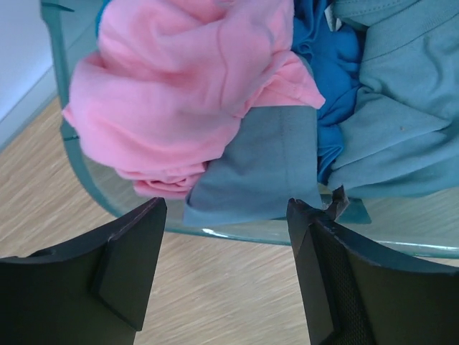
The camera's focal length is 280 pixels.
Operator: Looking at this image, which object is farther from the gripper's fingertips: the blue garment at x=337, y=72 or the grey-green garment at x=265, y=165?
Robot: The blue garment.
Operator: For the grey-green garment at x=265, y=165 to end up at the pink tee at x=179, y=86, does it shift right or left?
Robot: Left.
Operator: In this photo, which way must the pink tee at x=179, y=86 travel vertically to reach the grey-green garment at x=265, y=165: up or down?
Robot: Down.
